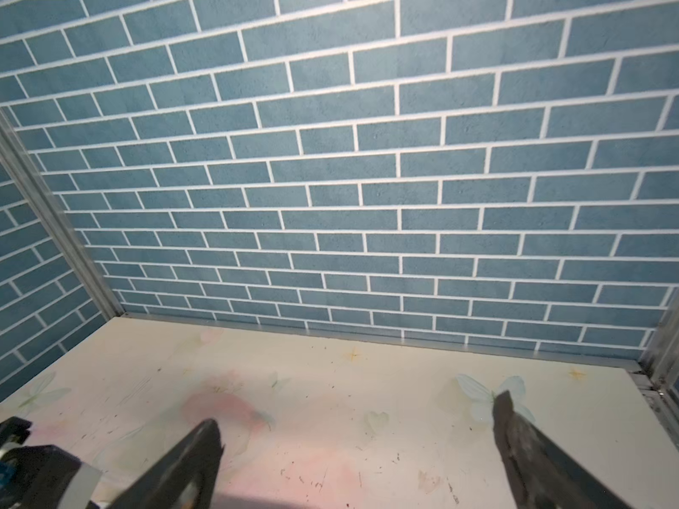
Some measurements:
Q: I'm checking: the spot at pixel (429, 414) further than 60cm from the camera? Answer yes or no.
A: No
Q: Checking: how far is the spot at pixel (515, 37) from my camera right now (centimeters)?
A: 33.4cm
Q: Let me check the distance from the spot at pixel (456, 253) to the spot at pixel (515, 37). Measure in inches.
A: 10.9in
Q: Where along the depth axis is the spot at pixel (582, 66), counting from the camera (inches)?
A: 12.9in
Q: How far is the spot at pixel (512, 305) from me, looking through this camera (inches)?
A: 19.2in
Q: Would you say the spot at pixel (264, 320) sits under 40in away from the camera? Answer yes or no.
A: Yes
